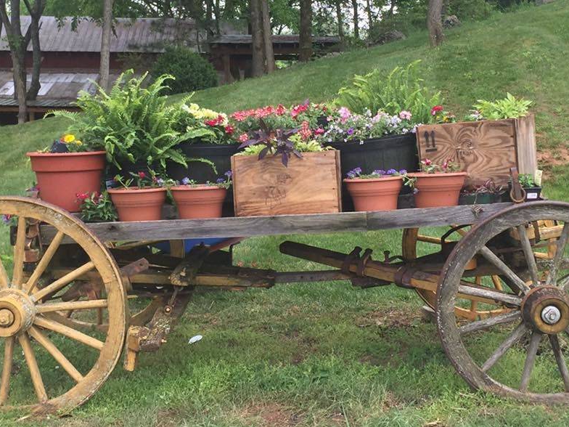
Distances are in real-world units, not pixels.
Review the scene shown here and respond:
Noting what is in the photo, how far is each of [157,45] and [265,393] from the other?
23935 mm

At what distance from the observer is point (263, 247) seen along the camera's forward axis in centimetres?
736

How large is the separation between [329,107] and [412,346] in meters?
1.89

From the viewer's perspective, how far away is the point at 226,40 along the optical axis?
26509 mm

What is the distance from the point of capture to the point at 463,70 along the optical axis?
13674 mm

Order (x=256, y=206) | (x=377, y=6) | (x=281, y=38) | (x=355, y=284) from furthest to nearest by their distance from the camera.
(x=377, y=6) → (x=281, y=38) → (x=355, y=284) → (x=256, y=206)

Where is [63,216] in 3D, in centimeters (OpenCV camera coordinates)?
(-122, 1, 312)

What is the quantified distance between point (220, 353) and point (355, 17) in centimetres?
3555

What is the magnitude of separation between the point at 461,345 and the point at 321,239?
4.46m

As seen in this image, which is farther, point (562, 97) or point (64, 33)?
point (64, 33)

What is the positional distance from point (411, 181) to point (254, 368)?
1.66m

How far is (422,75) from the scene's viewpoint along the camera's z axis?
44.0 feet

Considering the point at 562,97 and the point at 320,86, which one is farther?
the point at 320,86

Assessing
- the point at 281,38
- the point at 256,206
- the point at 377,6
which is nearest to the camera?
the point at 256,206

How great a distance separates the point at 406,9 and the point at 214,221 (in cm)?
3021

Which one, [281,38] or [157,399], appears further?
[281,38]

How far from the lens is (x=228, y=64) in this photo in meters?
26.8

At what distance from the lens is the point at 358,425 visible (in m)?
3.11

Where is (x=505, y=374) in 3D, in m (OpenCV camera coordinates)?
(1.45, 1.06, 3.77)

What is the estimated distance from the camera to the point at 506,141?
130 inches

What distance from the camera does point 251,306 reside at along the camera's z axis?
18.0 feet

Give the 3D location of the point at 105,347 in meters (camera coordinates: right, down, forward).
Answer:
(-1.00, 0.75, 3.18)

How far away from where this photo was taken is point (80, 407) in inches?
130
